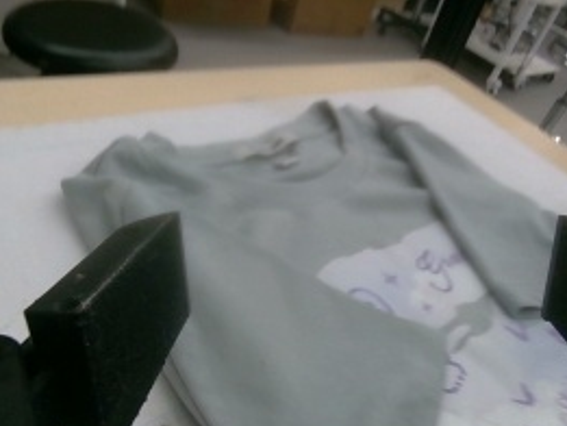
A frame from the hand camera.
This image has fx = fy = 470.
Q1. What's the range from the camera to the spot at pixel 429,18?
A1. 2945 millimetres

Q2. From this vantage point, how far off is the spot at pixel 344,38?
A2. 2567 millimetres

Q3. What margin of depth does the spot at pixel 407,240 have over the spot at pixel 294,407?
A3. 102 millimetres

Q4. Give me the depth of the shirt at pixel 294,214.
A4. 289 millimetres

